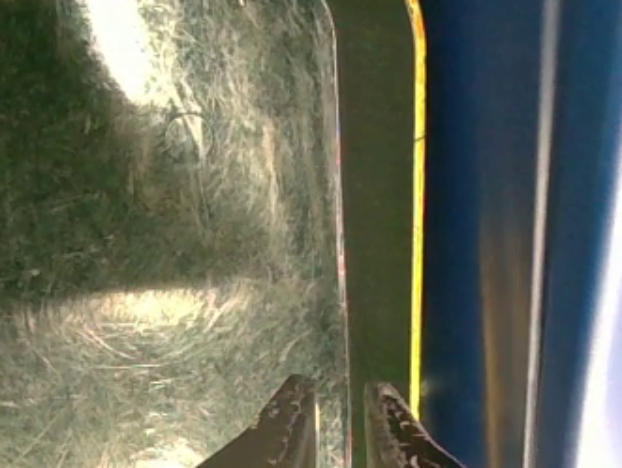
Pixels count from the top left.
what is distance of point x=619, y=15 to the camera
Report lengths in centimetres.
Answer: 10.6 centimetres
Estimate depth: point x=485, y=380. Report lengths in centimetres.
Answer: 16.0 centimetres
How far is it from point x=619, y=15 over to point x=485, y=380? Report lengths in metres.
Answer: 0.084 metres
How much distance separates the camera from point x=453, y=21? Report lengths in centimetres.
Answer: 14.2 centimetres
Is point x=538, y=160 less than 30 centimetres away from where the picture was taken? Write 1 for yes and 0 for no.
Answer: 1
